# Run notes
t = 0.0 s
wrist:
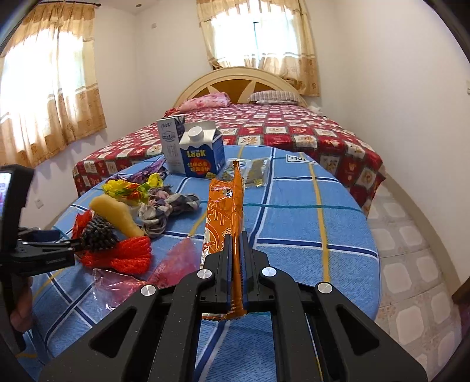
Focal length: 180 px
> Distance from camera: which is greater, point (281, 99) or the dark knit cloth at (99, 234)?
Point (281, 99)
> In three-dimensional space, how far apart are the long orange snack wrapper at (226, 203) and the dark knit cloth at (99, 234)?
5.8 in
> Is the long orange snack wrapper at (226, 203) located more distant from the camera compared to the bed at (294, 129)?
No
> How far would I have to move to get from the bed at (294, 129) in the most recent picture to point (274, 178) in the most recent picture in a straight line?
16.6 in
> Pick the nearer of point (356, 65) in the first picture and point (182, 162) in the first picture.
Point (182, 162) in the first picture
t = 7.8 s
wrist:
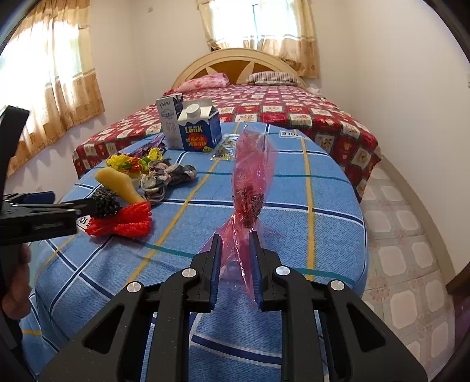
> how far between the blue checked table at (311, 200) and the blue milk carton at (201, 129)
10.2 in
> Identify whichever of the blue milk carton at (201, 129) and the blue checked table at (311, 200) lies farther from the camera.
The blue milk carton
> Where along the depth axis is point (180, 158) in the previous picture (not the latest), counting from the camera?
15.0 in
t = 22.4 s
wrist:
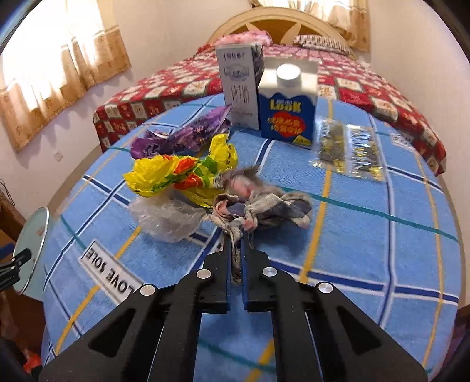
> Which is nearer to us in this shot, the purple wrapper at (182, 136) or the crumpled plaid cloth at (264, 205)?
The crumpled plaid cloth
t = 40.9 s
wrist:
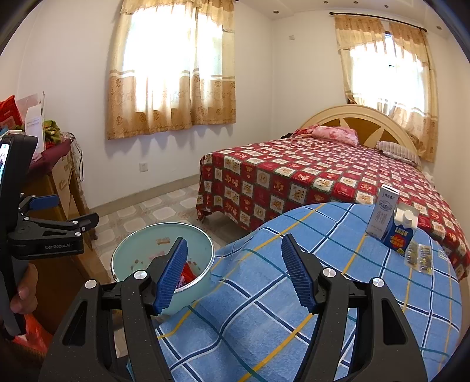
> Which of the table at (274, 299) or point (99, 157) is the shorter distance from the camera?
The table at (274, 299)
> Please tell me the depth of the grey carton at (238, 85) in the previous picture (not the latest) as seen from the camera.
8.6 in
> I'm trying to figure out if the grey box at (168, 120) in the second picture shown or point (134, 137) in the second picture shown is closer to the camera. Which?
The grey box at (168, 120) in the second picture shown
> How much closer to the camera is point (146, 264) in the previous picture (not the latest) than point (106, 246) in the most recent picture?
37.6 in
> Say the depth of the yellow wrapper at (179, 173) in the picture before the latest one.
5.7 in
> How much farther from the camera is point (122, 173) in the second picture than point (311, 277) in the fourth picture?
5.6 in
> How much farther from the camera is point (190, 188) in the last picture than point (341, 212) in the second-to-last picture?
75.1 in
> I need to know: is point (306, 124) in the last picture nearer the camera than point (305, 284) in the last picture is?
No
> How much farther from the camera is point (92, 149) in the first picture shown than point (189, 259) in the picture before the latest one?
61.2 in
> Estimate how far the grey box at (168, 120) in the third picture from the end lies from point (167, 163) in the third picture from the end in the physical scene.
5.4 in
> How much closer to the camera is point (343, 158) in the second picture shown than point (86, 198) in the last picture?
28.4 in
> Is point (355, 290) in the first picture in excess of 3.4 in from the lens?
Yes
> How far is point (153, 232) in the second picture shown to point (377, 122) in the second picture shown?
84.8 in
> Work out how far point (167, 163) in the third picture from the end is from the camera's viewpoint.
12.0 in
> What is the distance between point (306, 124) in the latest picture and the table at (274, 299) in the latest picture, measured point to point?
108.3 in
